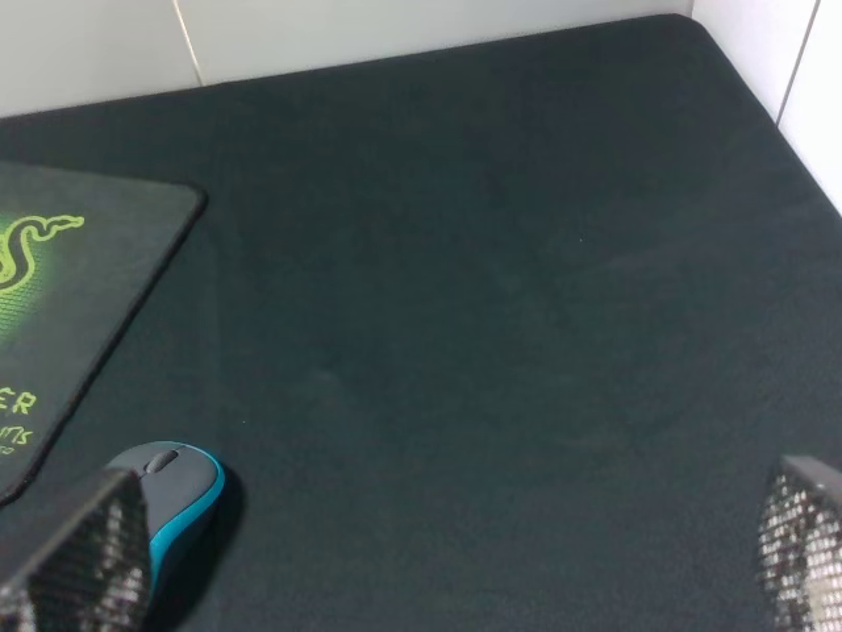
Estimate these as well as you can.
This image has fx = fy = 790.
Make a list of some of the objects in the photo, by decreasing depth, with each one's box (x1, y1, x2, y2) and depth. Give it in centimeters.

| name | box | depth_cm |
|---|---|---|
| black green mouse pad | [0, 163, 201, 503] | 52.3 |
| blue gray computer mouse | [108, 441, 225, 594] | 37.7 |

